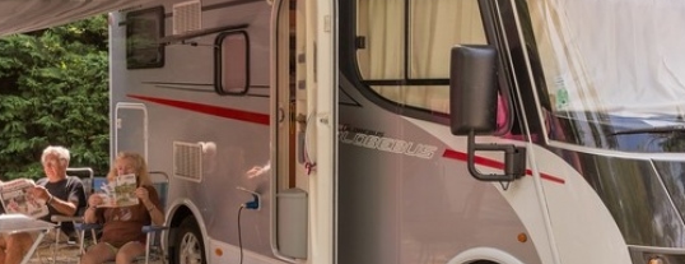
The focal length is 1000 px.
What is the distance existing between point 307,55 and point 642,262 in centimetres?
208

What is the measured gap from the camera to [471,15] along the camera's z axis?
4.21 m

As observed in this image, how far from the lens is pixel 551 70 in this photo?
3.84 meters

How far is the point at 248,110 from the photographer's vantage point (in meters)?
5.88

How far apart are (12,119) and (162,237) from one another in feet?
9.07

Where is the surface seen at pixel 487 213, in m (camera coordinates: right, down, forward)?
(0.60, 0.34, 4.14)

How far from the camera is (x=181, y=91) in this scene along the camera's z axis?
6.75 meters

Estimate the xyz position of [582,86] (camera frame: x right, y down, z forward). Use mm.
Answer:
(918, -175, 3815)

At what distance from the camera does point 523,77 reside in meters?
3.90

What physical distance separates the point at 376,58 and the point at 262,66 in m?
1.09

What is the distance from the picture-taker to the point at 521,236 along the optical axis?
3975mm

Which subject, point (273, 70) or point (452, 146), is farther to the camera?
point (273, 70)

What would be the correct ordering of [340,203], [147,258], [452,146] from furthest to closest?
[147,258] → [340,203] → [452,146]

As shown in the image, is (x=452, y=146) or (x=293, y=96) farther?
(x=293, y=96)

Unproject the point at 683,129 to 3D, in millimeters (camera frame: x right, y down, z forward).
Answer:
(1290, -10, 3762)

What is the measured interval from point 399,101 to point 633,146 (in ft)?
4.23

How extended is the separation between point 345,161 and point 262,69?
3.14 ft

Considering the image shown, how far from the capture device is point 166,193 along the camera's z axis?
23.3ft

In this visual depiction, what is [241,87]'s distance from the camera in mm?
5981

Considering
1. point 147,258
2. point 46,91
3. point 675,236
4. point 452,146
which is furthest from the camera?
point 46,91

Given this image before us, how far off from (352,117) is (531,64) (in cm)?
134

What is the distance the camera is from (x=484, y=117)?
382 centimetres

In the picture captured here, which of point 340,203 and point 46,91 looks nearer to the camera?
point 340,203
